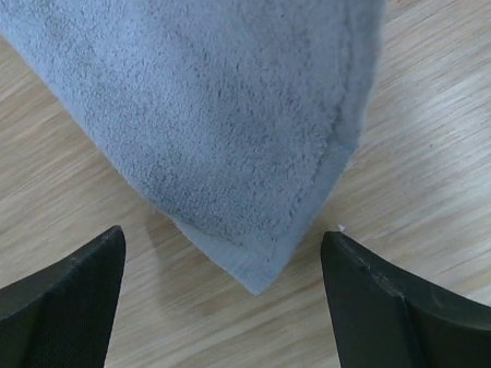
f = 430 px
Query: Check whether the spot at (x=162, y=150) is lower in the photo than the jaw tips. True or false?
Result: False.
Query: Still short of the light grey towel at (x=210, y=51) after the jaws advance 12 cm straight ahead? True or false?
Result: False.
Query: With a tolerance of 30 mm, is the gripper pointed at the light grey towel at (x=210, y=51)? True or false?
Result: False.
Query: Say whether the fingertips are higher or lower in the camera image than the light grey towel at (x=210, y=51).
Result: Lower.
